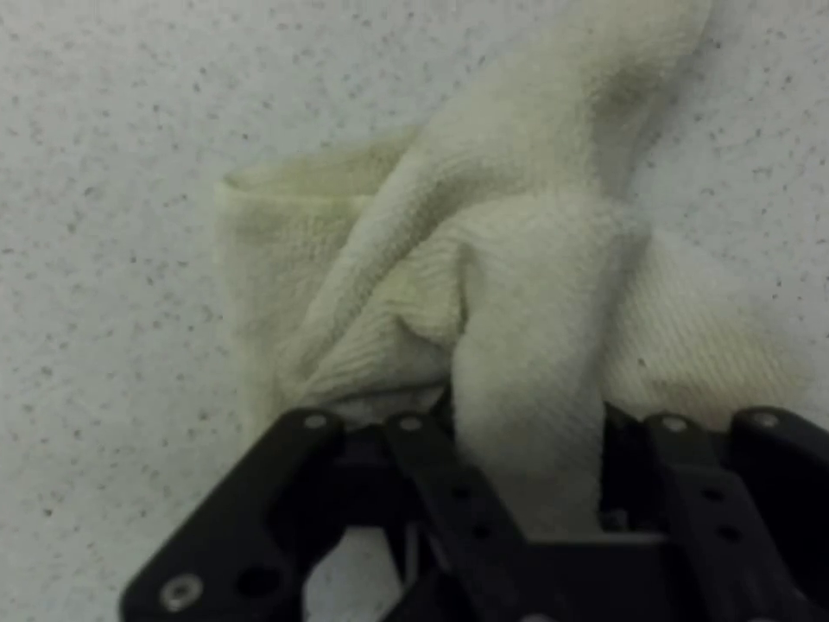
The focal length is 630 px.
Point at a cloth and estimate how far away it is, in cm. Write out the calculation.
Location: (441, 253)
Endpoints: (235, 360), (681, 241)
Size in the image = sqrt((681 - 235)**2 + (360 - 241)**2) = 462 px
True size ~ 10.8 cm
Distance = focal length * true size / size in the image = 630 * 10.8 / 462 = 14.7 cm
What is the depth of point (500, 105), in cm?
13.7
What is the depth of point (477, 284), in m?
0.132
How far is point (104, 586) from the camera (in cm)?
17.1
